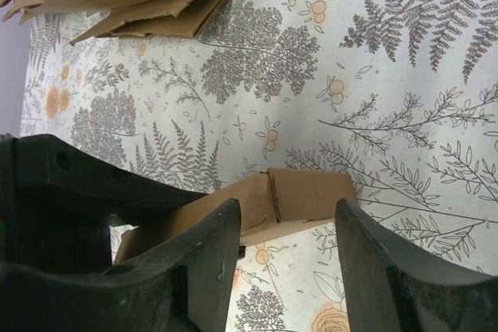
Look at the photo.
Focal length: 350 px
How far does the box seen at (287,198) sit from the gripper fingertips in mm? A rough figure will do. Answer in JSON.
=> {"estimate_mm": 14}
